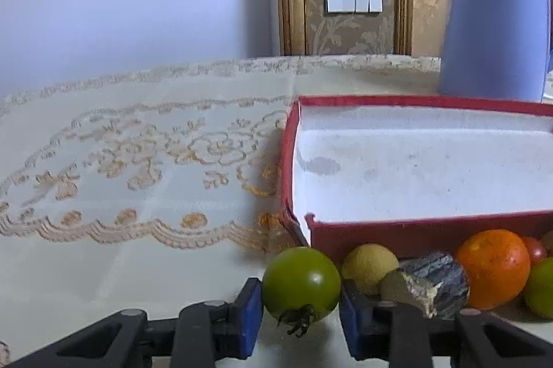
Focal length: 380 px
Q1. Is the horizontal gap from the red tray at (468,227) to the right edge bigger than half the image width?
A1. No.

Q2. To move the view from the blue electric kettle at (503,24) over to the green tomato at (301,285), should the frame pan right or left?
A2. Left.

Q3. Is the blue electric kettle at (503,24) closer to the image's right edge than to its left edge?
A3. Yes.

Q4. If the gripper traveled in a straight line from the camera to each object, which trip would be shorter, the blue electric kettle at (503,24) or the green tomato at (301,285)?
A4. The green tomato.

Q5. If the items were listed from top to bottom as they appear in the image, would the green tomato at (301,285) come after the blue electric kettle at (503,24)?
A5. Yes.

